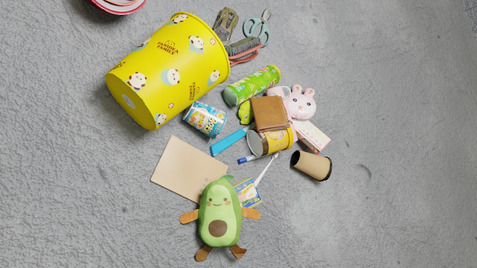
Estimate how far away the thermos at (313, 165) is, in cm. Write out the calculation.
Edge pixels: (290, 160), (331, 171)
Physical size parallel to the image plane ≈ 15.1 cm
Size in the image = √((331 − 290)² + (171 − 160)²) = 42 px
Focal length ≈ 340 px
Depth = focal length × physical size / size in the image = 340 × 15.1 / 42 = 122.2 cm
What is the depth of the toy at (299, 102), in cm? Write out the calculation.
Edge pixels: (299, 84), (299, 119)
Physical size parallel to the image plane ≈ 12.8 cm
Size in the image = 119 − 84 = 35 px
Depth = focal length × physical size / size in the image = 340 × 12.8 / 35 = 124.3 cm
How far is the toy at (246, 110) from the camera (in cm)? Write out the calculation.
Edge pixels: (243, 102), (248, 124)
Physical size parallel to the image plane ≈ 7.4 cm
Size in the image = √((248 − 243)² + (124 − 102)²) = 23 px
Depth = focal length × physical size / size in the image = 340 × 7.4 / 23 = 109.4 cm
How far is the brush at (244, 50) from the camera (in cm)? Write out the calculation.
Edge pixels: (227, 55), (262, 44)
Physical size parallel to the image plane ≈ 12.2 cm
Size in the image = √((262 − 227)² + (55 − 44)²) = 37 px
Depth = focal length × physical size / size in the image = 340 × 12.2 / 37 = 112.1 cm
